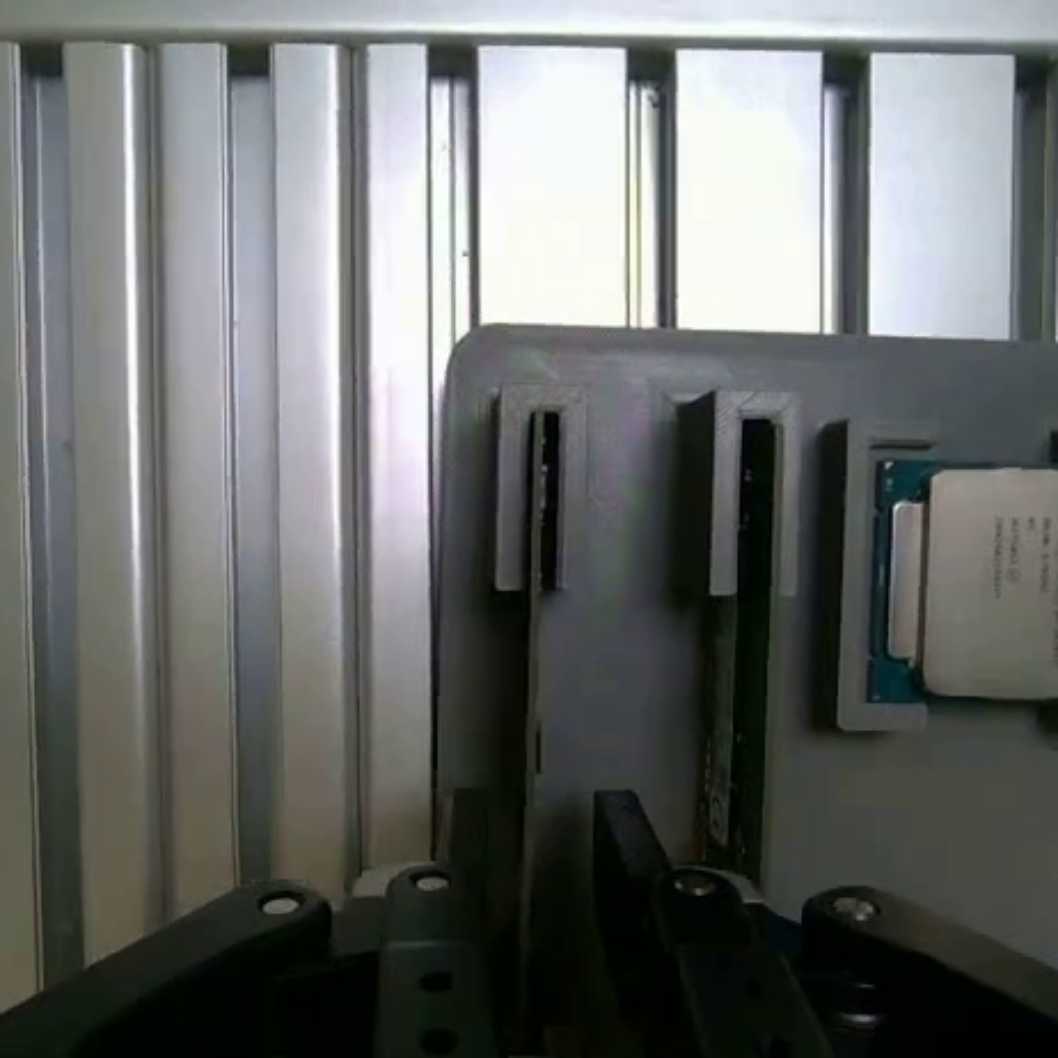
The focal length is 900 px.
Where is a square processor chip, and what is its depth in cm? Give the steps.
Position in the image: (1008, 571)
Endpoints: (1009, 699), (1014, 468)
Size in the image = √((1014 - 1009)² + (699 - 468)²) = 231 px
Actual size ≈ 4.2 cm
Depth = focal length · actual size / size in the image = 900 · 4.2 / 231 = 16.4 cm
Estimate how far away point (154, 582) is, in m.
0.181
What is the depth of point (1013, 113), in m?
0.184
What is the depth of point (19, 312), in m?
0.178
